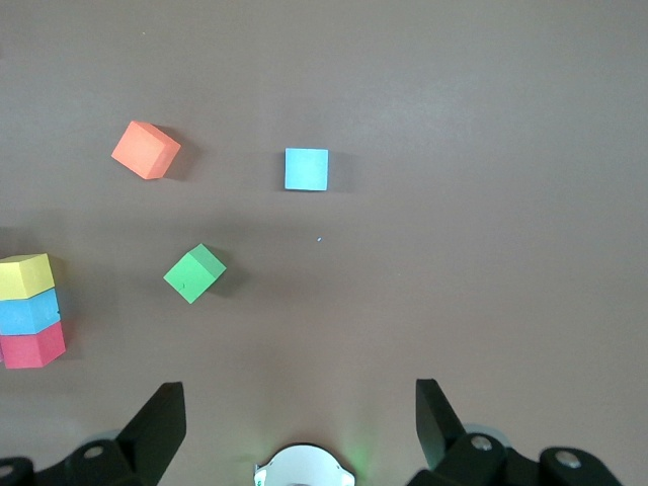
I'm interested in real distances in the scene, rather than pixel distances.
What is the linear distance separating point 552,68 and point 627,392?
1.876 ft

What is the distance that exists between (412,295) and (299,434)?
13.36 inches

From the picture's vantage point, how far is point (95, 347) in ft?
2.30

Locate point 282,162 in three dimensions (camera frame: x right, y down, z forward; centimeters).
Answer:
(-6.9, -13.0, 62.3)

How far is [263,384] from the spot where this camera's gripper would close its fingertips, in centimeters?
58.5

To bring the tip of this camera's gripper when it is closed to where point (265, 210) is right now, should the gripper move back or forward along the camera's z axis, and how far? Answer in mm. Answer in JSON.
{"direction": "forward", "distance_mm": 476}

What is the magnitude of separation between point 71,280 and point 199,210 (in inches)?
10.51

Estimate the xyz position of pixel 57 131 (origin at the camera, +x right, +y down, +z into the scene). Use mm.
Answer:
(-431, -182, 622)

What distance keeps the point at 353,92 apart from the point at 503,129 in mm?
238

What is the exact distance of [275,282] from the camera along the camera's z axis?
665 mm

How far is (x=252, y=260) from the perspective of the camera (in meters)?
0.66

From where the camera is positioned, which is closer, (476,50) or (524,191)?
(476,50)

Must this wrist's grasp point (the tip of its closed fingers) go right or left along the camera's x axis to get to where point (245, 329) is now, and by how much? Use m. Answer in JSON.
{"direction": "left", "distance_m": 0.131}

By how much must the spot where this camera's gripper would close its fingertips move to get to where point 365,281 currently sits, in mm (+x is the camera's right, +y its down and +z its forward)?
(76, 3, 496)

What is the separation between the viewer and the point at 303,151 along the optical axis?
562 millimetres

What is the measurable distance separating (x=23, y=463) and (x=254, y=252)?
0.56m

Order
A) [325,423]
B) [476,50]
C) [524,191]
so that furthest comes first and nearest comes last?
[325,423], [524,191], [476,50]

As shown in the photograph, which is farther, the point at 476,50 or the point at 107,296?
the point at 107,296

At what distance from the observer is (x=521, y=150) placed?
1.993 feet

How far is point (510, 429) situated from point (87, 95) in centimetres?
92.1

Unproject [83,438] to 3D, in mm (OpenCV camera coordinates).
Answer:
(-465, 373, 743)

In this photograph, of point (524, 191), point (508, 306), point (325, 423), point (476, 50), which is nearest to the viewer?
point (476, 50)

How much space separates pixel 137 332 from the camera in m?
0.69

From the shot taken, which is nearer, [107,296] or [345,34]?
[345,34]

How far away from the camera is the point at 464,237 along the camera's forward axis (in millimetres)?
639

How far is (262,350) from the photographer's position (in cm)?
69.3

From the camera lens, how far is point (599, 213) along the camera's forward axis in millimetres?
624
